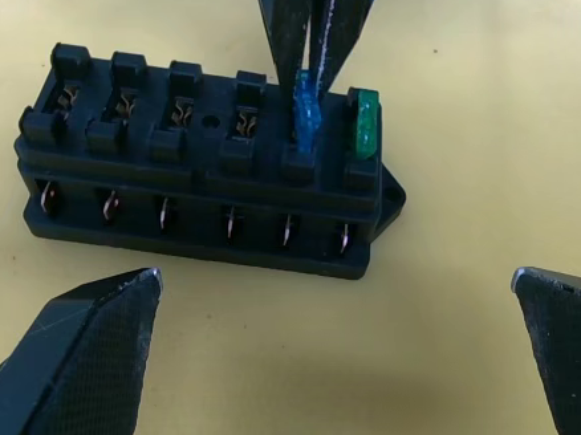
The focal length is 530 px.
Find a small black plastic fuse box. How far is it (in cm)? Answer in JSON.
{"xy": [206, 179], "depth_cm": 12.3}
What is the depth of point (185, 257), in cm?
14.0
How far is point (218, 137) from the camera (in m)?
0.128
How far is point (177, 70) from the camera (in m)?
0.131
